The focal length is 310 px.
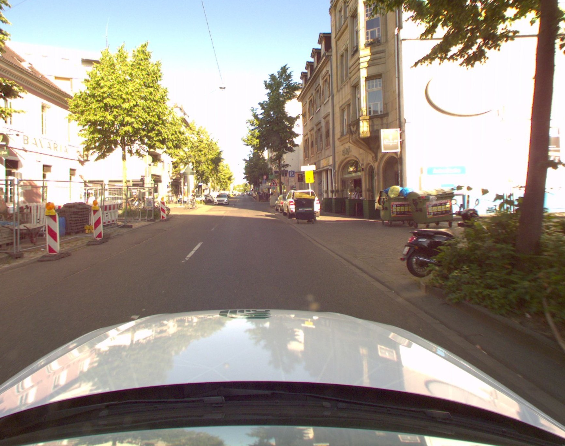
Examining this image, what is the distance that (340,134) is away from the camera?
22.6 m

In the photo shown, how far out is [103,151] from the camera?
2042 cm

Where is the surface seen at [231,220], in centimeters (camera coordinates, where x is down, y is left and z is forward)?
(-17, 302, 1800)

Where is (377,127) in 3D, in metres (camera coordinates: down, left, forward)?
(-4.74, -4.64, 16.03)

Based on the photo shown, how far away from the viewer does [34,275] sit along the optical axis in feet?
19.3

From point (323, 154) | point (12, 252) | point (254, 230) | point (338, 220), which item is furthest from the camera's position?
point (323, 154)

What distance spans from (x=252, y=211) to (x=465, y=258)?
22.6m

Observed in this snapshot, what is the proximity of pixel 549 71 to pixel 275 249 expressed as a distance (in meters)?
6.25

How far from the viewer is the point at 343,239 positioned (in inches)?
412

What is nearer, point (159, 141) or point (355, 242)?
point (355, 242)

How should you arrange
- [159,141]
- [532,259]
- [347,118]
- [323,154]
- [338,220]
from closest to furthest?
[532,259]
[338,220]
[159,141]
[347,118]
[323,154]

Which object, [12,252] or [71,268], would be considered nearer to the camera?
[71,268]

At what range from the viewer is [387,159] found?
16.8m

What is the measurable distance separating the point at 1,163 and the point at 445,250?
19328 millimetres

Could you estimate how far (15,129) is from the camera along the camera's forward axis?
48.6ft

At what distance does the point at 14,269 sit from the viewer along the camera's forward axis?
20.9 feet

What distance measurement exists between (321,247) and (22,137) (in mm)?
17643

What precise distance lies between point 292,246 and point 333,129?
1697 centimetres

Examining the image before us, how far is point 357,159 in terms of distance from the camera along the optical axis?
19925 mm

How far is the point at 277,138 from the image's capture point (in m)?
28.2

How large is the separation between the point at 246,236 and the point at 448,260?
717cm

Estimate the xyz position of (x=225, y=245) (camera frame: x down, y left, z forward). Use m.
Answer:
(0.65, 1.72, 9.28)

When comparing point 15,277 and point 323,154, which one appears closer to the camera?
point 15,277
